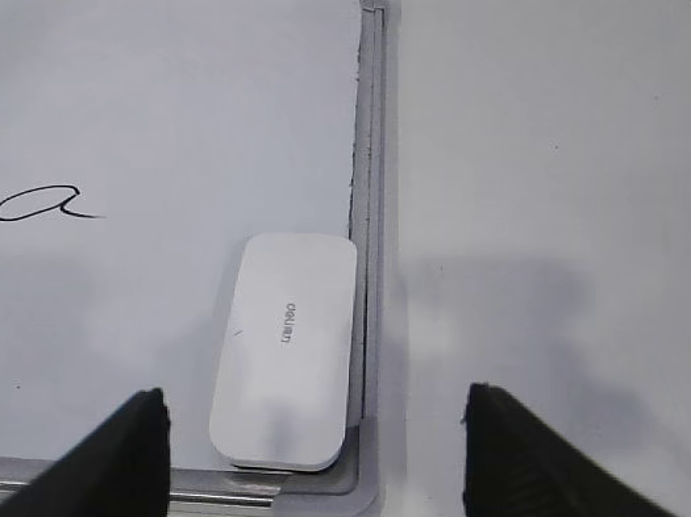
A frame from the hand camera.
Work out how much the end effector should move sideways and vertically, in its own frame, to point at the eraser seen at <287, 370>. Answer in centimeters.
left by 1.0 cm / down by 8.6 cm
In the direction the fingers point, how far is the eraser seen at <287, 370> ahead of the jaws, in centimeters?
16.2 cm
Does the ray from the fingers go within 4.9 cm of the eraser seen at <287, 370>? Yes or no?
no
